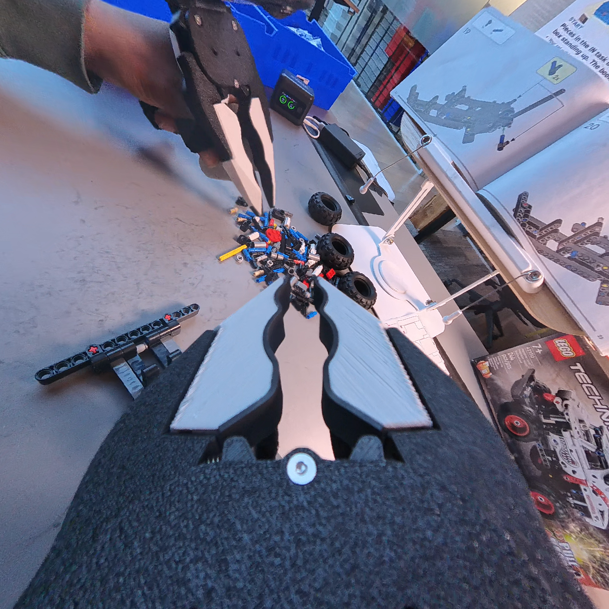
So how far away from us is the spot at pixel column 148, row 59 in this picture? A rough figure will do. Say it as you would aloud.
nine inches
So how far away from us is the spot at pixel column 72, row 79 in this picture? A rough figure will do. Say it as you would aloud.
nine inches
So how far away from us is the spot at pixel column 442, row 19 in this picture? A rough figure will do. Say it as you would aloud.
one hundred thirty-one inches
